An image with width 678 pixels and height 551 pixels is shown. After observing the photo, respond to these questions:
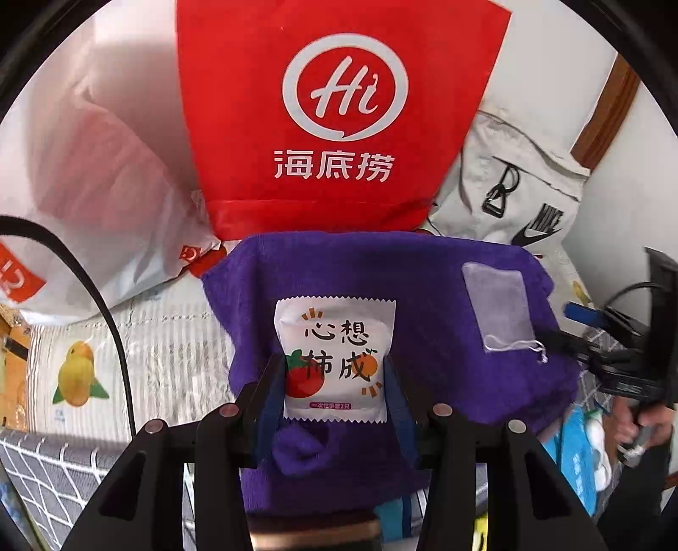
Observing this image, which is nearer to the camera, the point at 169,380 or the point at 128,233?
the point at 128,233

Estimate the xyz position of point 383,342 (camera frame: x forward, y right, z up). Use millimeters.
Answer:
(128, 24, -24)

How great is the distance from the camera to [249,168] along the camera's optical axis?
179 millimetres

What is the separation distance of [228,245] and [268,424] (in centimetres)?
20.8

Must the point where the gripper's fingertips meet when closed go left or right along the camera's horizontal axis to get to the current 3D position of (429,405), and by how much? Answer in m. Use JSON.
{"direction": "right", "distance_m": 0.032}

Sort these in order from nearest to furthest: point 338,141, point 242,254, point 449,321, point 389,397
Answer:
point 389,397
point 338,141
point 242,254
point 449,321

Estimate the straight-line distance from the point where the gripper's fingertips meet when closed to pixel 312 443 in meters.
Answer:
0.065

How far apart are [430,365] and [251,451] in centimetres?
18.0

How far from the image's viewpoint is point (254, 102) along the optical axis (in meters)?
0.131

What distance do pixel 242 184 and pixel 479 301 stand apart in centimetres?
25.6

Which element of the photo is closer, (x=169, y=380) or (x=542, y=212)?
(x=169, y=380)

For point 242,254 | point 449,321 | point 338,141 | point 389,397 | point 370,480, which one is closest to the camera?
point 389,397

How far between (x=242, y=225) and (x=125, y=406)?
198mm

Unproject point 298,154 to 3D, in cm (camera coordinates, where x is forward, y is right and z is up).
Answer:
(17.4, -2.7, 10.5)

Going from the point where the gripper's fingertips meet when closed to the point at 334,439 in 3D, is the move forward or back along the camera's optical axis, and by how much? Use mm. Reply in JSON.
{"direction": "forward", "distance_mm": 28}

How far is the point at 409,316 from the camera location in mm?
229

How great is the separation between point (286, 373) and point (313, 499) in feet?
0.289

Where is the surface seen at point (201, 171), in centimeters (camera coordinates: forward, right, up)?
(17.2, -10.7, 9.9)

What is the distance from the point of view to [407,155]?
18.6cm

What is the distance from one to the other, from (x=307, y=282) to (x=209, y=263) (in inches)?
3.94

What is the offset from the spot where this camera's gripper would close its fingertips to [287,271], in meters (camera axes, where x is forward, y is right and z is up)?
(0.087, -0.040, 0.054)

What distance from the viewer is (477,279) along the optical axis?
26.0 cm

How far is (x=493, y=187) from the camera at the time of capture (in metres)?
0.230

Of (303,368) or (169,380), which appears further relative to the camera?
(169,380)

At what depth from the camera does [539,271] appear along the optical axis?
0.849ft

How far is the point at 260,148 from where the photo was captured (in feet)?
0.540

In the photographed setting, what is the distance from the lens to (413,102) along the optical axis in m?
0.144
